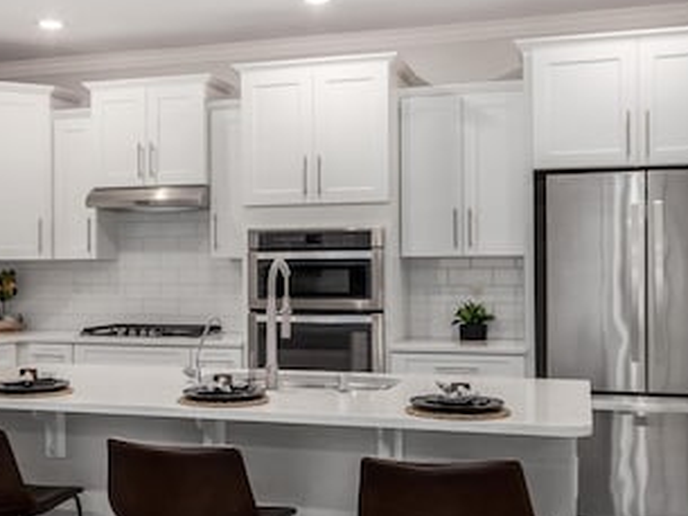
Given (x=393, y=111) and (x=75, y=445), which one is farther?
(x=393, y=111)

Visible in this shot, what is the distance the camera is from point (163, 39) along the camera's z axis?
6080 mm

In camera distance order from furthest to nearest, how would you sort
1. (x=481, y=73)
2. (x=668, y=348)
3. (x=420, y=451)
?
(x=481, y=73) → (x=668, y=348) → (x=420, y=451)

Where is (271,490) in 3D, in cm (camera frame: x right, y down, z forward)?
(-24, 77, 319)

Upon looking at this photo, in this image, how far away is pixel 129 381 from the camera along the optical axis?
3.52 meters

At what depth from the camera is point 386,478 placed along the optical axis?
260 cm

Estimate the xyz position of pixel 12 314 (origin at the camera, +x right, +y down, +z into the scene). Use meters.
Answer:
(-2.30, 0.39, 6.55)

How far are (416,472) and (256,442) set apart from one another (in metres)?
0.82

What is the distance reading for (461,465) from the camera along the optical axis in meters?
2.53

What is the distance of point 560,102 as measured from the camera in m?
5.14

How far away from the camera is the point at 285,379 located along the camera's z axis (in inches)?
141

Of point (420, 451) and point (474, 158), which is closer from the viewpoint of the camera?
point (420, 451)

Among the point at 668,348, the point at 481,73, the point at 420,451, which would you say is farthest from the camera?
the point at 481,73

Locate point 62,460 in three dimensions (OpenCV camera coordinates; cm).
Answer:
(-101, 73, 339)

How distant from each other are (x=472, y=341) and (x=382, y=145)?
1228 millimetres

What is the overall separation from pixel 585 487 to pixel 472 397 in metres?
2.34

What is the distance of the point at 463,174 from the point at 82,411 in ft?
9.99

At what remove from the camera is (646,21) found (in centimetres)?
568

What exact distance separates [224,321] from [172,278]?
46cm

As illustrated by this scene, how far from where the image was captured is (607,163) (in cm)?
508

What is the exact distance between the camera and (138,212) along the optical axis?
20.7 feet

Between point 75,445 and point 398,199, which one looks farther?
point 398,199

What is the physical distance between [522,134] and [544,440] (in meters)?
2.77
